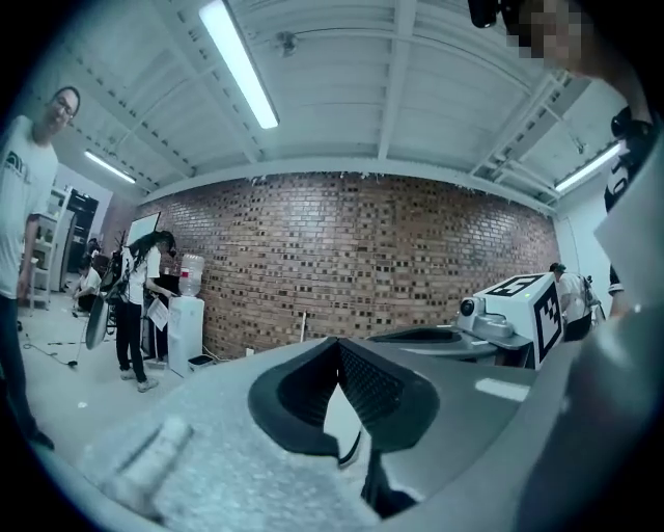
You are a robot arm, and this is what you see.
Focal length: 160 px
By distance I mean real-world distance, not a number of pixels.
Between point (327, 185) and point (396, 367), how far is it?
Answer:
1.83 m
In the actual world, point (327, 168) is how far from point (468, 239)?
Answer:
1.80 m
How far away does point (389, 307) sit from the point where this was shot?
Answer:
1.38 m
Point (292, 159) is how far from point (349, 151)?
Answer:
0.75 m
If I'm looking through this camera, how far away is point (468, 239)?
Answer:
1.41 m
